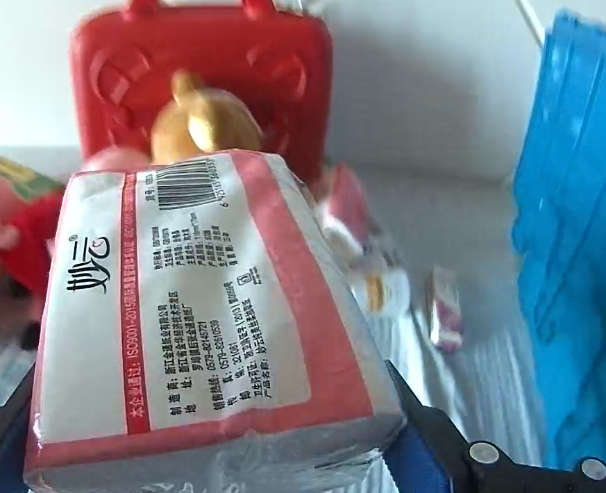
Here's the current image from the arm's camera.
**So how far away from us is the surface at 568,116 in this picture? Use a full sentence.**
The distance between the camera and the surface at 568,116 comes out to 29.3 centimeters.

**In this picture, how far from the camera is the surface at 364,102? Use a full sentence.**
The surface at 364,102 has a depth from the camera of 61.1 centimeters.

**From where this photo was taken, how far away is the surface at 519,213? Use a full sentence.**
The z-distance from the camera to the surface at 519,213 is 40.2 centimeters.

